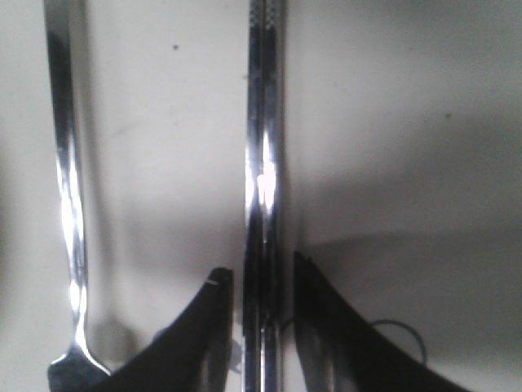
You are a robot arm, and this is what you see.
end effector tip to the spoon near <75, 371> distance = 6.7cm
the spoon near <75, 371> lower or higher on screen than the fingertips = lower
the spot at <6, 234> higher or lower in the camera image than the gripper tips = higher
